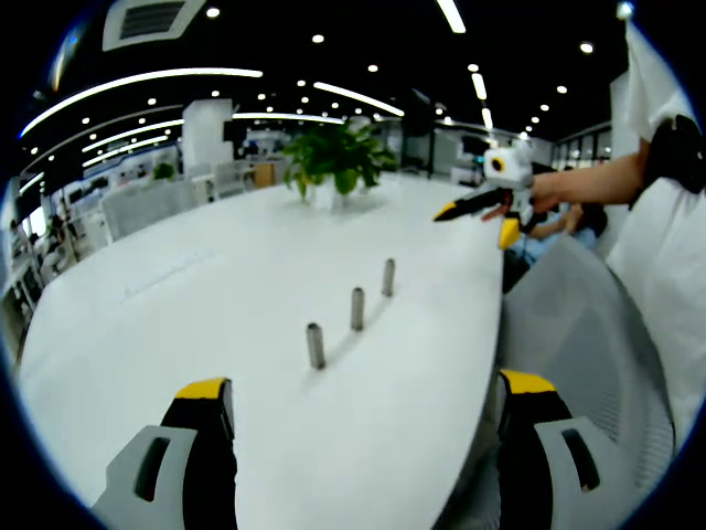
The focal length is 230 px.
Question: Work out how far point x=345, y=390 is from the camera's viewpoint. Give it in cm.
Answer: About 21.0 centimeters.

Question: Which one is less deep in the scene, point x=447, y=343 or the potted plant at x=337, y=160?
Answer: Point x=447, y=343.

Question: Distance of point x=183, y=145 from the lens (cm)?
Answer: About 367.7 centimeters.

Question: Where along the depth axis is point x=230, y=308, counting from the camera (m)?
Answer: About 0.305 meters.

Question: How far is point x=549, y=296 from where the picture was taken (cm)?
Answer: About 23.9 centimeters.

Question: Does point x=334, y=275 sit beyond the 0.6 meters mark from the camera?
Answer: No.

